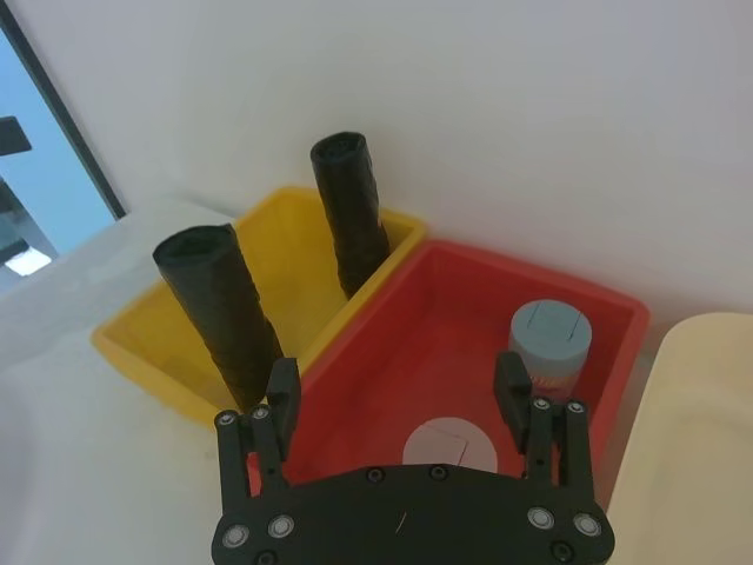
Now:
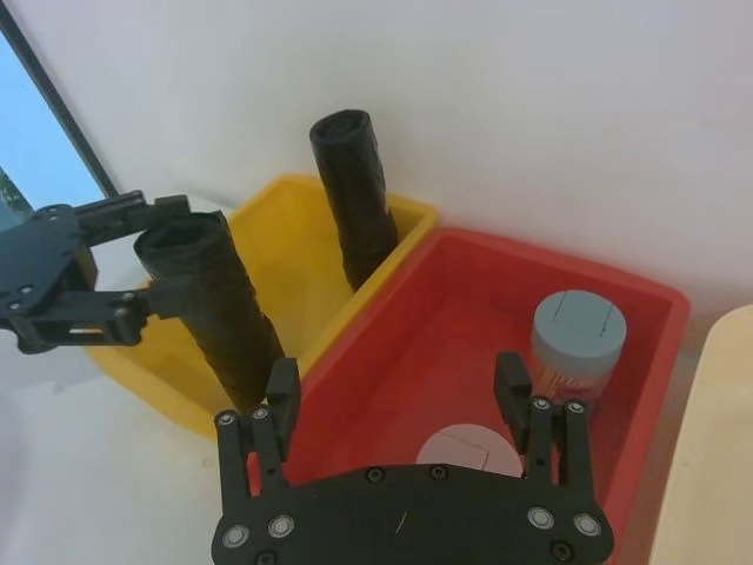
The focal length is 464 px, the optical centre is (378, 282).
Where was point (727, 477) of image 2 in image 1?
[680, 468]
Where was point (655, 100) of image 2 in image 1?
[618, 134]
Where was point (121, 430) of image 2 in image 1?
[128, 425]
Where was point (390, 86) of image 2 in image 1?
[384, 110]
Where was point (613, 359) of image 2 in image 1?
[579, 362]
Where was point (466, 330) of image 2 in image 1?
[451, 335]
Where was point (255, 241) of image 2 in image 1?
[255, 249]
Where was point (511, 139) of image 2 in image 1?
[493, 162]
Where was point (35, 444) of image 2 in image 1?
[45, 437]
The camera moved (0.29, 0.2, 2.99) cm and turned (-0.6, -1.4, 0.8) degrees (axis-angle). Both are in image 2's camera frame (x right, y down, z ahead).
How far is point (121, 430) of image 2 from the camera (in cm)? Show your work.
Match in image 1: (128, 425)
Lens distortion: small
Corrected for the turn = (128, 425) rotated by (0.6, 1.4, -0.8) degrees = (145, 421)
Parallax in x = 145 - 121 = 24 px
Pixels from centre = 145 - 378 = -233 px
Depth = (focal length * move right - pixels from centre * move ahead) / parallax = (464 * 0.29 - (-233) * 2.99) / 24 = (134.56 - (-696.67)) / 24 = 831.23 / 24 = 34.6 cm
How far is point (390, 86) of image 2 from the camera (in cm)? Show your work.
Match in image 1: (384, 110)
Lens distortion: small
Corrected for the turn = (384, 110) rotated by (0.6, 1.4, -0.8) degrees = (393, 104)
Parallax in y = 104 - 86 = 18 px
Pixels from centre = 104 - 282 = -178 px
Depth = (focal length * move down - pixels from centre * move ahead) / parallax = (464 * 0.2 - (-178) * 2.99) / 18 = (92.8 - (-532.22)) / 18 = 625.02 / 18 = 34.7 cm
